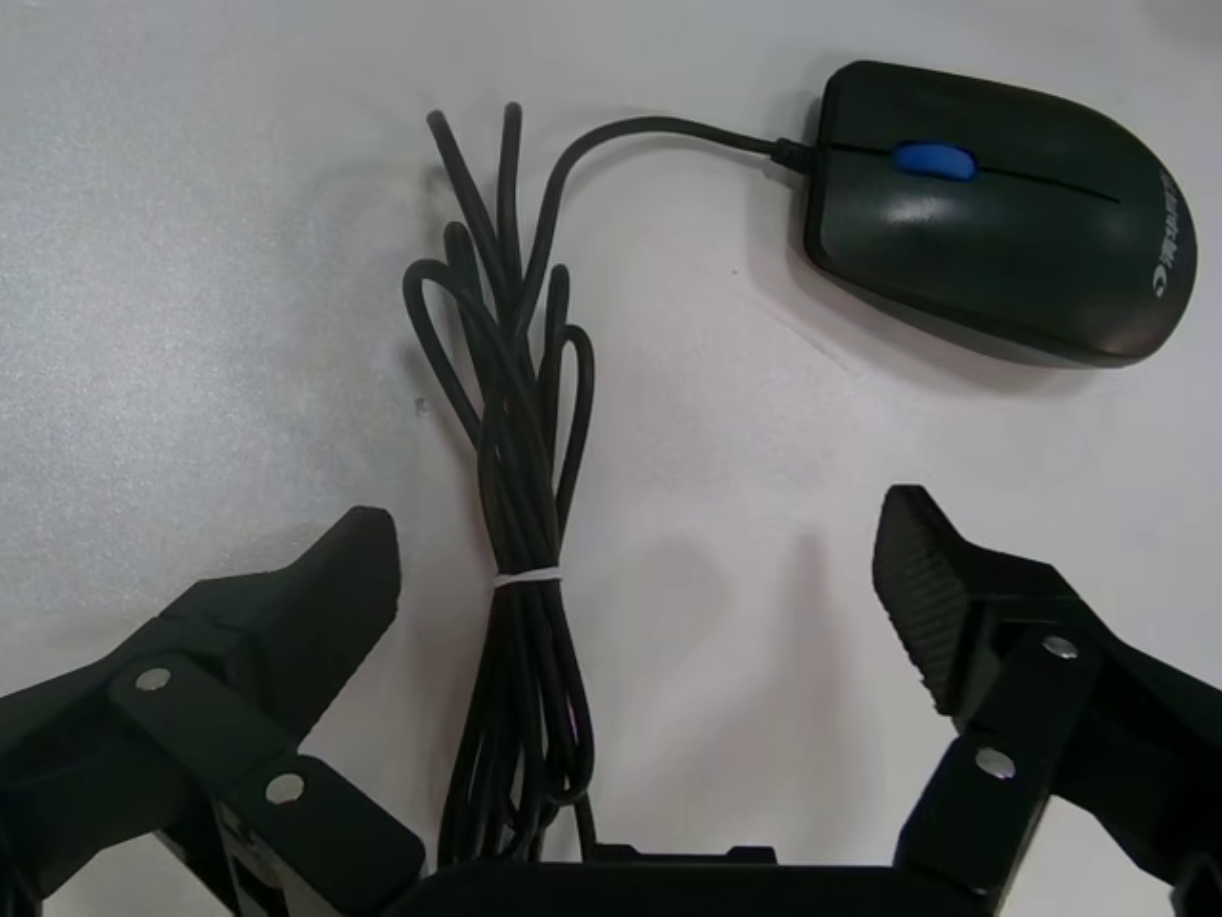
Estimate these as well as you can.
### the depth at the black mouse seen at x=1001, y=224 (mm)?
about 194 mm

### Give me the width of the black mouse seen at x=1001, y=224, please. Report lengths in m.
about 0.063 m

